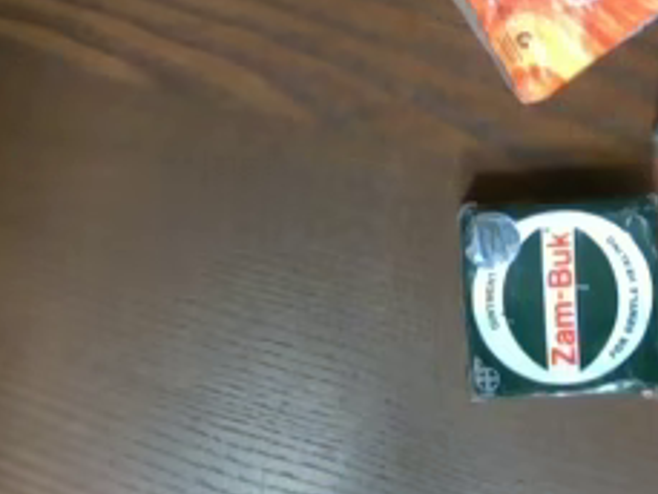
Prompt: Tell me if point x=466, y=466 is beyond 0.15m from the camera.
Response: yes

Prompt: For the log: distance between point x=87, y=486 and point x=541, y=271? I need it in m. Tell me briefly.
Response: The straight-line distance between point x=87, y=486 and point x=541, y=271 is 0.189m.

Prompt: Looking at this photo, what's the depth of point x=147, y=193? I need it in m. Answer in a sentence.
Response: As far as I can tell, point x=147, y=193 is 0.339m from the camera.

Prompt: Give me the range from the camera to point x=87, y=486. I need it in m. Tell me briefly.
Response: The depth of point x=87, y=486 is 0.352m.

Prompt: Give me the depth of point x=418, y=323. I need it in m. Answer in a sentence.
Response: As far as I can tell, point x=418, y=323 is 0.329m from the camera.

Prompt: Find the distance between point x=466, y=466 and point x=418, y=323. I need it in m. Tell me briefly.
Response: Point x=466, y=466 and point x=418, y=323 sit about 0.055m from each other.

